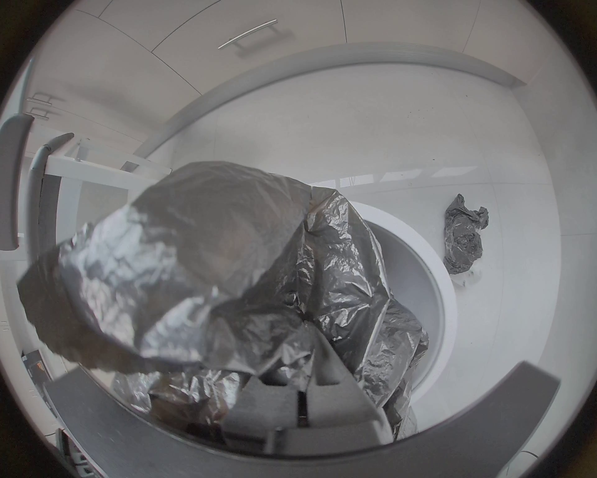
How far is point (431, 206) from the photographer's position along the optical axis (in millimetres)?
296

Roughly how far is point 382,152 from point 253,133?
36.5cm

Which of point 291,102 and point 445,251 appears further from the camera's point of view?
point 291,102

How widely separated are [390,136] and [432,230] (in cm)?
24.5

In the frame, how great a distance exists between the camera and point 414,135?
0.990 ft

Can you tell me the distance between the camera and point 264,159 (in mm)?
408

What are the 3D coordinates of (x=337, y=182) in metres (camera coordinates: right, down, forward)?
(0.090, -0.131, 0.355)

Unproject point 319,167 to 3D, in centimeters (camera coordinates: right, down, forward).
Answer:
(5.1, -17.1, 36.7)

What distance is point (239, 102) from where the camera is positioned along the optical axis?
0.444 metres

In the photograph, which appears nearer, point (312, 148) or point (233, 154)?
point (312, 148)

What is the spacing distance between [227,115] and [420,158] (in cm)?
61.1

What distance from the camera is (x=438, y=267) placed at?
0.093 m

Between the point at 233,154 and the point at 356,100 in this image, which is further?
the point at 233,154

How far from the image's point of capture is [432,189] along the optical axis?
0.966ft

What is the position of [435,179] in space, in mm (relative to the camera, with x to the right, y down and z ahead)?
(318, -140, 292)

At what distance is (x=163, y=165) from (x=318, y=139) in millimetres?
692

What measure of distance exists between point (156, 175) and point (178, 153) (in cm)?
16.4

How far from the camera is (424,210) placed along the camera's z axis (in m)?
0.301

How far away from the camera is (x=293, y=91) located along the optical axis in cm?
39.0

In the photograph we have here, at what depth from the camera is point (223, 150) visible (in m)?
0.450

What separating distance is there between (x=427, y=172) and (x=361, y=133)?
0.183 m

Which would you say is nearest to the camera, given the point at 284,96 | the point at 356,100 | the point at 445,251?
the point at 445,251

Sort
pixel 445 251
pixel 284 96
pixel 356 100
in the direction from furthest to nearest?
pixel 284 96 > pixel 356 100 > pixel 445 251
